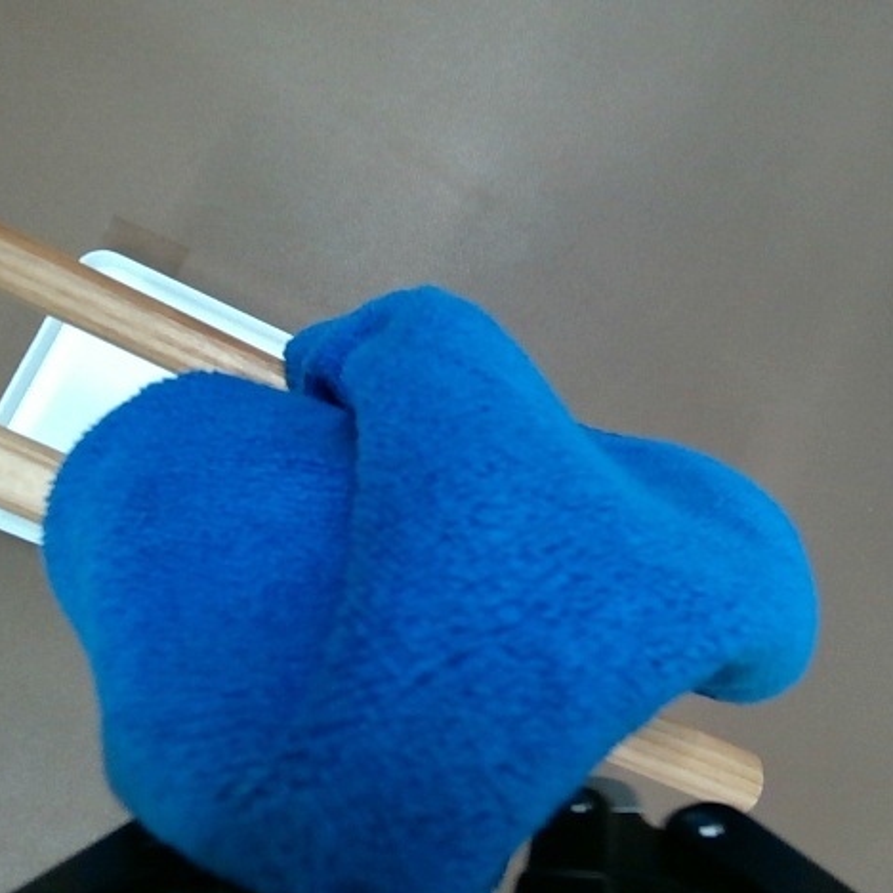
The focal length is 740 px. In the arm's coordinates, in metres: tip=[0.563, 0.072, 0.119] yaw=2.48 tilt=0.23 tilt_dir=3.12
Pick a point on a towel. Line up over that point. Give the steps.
Towel: at (374, 600)
Where the gripper would land: (421, 642)
Offset right in the image ≈ -0.018 m
Offset up in the image ≈ 0.043 m
Image right, in the arm's axes = (cos(yaw), sin(yaw)) = (cos(2.48), sin(2.48)) = (-0.789, 0.614)
Image up, in the arm's axes = (-sin(yaw), cos(yaw)) = (-0.614, -0.789)
Move = offset right · image right + offset up · image up = -0.018 · (-0.789, 0.614) + 0.043 · (-0.614, -0.789) = (-0.012, -0.045) m
Target = tip + move = (0.563, 0.072) + (-0.012, -0.045) = (0.551, 0.027) m
Length of the move = √((-0.012)² + (-0.045)²) = 0.047 m
Lined up before the move (within 0.02 m)? 0.047 ≥ 0.02, so no
